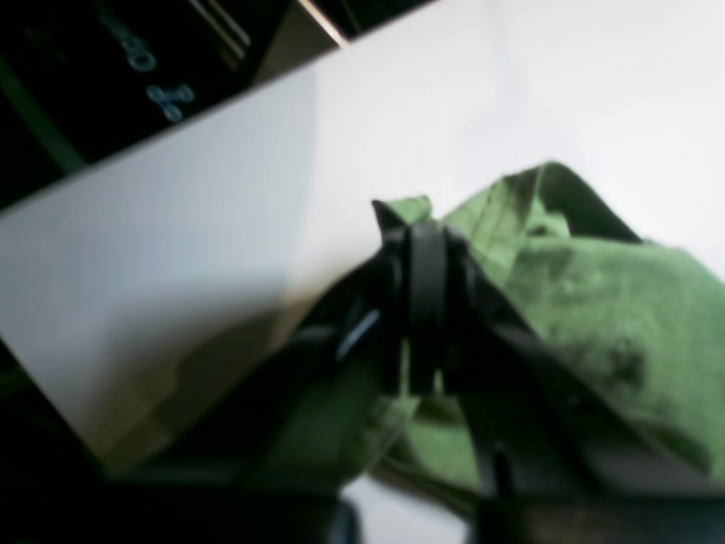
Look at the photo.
How long would a straight line from the surface at <92, 402> to the surface at <162, 243> be? Use millimeters. Answer: 74
How long would a straight line from the surface at <686, 247> to the surface at <655, 85> be? Use millimeters. Answer: 146
How long would a straight line from the surface at <723, 149> to the surface at <387, 458> be? Use millimeters. Answer: 353
Which is further into the scene, the surface at <686, 247> or the surface at <655, 85>? Answer: surface at <655, 85>
